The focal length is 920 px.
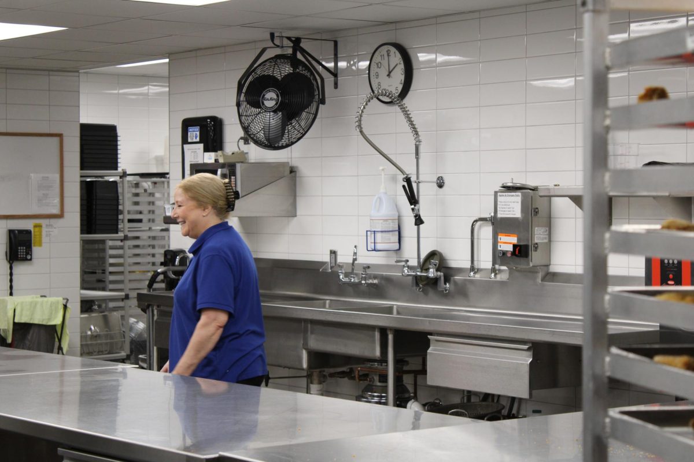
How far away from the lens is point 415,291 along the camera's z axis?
16.8 ft

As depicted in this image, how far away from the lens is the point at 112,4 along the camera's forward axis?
4.78 meters

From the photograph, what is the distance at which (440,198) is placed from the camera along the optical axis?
507 cm

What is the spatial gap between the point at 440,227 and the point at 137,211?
173 inches

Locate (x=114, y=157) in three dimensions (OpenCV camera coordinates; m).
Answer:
(-2.01, -0.64, 7.91)

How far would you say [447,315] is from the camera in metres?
4.84

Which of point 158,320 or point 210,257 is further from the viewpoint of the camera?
point 158,320

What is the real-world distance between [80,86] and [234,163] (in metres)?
4.16

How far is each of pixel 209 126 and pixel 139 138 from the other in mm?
3366

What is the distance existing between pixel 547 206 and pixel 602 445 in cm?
347

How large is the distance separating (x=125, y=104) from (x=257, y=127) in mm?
4218

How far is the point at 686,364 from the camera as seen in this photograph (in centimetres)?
111

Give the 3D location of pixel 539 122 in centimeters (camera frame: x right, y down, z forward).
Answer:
(98, -55, 464)

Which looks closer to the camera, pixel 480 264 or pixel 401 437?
pixel 401 437

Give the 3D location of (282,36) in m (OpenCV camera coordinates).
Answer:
(-0.40, -1.20, 5.66)

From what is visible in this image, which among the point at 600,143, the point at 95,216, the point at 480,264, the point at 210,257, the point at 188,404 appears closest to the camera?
the point at 600,143

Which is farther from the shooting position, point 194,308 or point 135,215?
point 135,215

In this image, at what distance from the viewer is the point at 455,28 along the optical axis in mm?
5000

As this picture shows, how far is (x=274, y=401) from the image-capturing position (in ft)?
8.07

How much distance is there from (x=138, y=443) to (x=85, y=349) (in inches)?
239

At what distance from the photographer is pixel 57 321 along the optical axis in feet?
21.3

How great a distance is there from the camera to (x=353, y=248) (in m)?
5.56

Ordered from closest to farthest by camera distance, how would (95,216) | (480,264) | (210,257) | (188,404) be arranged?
(188,404)
(210,257)
(480,264)
(95,216)
